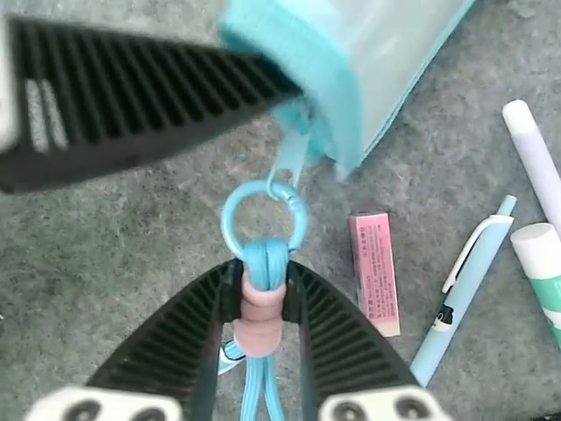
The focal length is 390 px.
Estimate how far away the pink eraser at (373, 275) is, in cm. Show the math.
Actual size ≈ 1.8 cm
Edge pixels: (356, 277), (395, 273)
Size in the image = √((395 − 356)² + (277 − 273)²) = 39 px
Distance from the camera = focal length × actual size / size in the image = 390 × 1.8 / 39 = 18.0 cm
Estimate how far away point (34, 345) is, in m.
0.195
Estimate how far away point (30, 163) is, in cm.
6.7
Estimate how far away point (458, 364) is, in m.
0.211
